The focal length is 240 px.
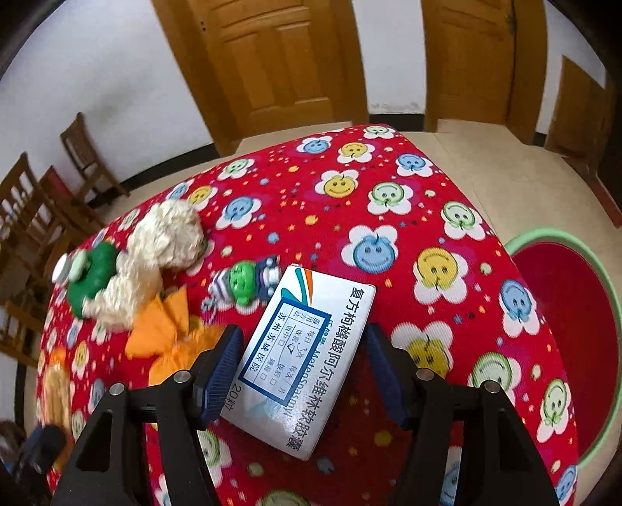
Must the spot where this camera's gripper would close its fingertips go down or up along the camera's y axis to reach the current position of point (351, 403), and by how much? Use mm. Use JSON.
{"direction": "down", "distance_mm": 29}

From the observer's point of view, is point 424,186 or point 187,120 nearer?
point 424,186

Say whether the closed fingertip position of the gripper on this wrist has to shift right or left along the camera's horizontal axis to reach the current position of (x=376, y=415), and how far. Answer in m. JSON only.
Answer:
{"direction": "right", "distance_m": 0.033}

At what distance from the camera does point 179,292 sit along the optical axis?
0.456 feet

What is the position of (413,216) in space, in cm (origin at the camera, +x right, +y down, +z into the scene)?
(7.6, -3.5, 15.4)

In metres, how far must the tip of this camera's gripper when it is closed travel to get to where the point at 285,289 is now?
0.03

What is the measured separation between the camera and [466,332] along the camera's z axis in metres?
0.10

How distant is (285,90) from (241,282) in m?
1.56

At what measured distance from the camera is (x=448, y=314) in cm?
11.2

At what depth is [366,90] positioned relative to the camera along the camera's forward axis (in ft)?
3.38

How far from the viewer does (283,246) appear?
0.16m

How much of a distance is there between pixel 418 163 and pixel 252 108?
1554 millimetres

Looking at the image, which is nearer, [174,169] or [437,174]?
[437,174]

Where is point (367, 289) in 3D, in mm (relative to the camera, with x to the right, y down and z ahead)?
(29, 11, 110)

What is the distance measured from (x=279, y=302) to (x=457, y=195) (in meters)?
0.16

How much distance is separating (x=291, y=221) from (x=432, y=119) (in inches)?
58.86

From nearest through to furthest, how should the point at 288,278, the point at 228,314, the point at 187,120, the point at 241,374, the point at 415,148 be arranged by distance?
1. the point at 241,374
2. the point at 288,278
3. the point at 228,314
4. the point at 415,148
5. the point at 187,120

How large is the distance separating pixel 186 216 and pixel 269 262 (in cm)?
7.3

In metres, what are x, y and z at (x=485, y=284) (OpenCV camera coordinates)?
(0.107, 0.011, 0.114)

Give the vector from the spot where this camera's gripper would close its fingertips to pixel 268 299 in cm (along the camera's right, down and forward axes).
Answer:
(-2.3, -1.7, 0.9)

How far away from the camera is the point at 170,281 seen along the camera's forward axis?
167 mm

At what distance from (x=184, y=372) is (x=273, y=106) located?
5.436 ft

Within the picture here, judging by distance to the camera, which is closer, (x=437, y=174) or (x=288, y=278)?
(x=288, y=278)

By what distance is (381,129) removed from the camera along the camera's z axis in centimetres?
23.1

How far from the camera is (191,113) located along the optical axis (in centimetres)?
114.3

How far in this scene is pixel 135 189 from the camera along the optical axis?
1.60 metres

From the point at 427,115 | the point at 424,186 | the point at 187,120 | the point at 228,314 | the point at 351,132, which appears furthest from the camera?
the point at 187,120
